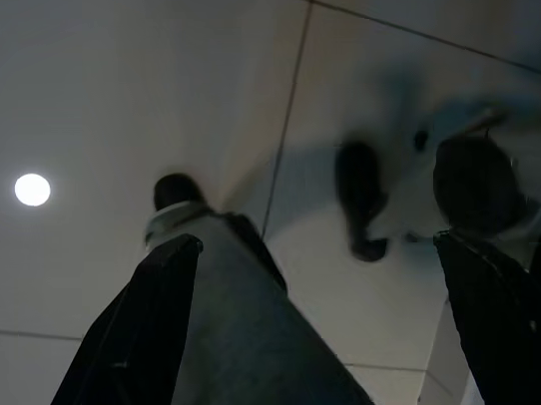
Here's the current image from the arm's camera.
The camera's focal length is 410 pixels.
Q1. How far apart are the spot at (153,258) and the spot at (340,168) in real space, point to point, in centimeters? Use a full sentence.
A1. A straight line from the spot at (153,258) to the spot at (340,168) would be 57.2 cm long.

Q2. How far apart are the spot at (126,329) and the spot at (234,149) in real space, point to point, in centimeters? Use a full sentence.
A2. A straight line from the spot at (126,329) to the spot at (234,149) would be 55.8 cm long.

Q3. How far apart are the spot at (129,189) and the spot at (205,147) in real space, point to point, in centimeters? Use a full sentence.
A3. A straight line from the spot at (129,189) to the spot at (205,147) would be 13.1 cm long.

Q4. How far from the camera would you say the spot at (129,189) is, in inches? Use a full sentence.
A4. The spot at (129,189) lies at roughly 24.2 in from the camera.

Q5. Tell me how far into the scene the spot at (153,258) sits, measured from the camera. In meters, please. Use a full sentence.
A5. The distance from the camera to the spot at (153,258) is 0.094 m.

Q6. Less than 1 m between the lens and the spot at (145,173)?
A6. yep

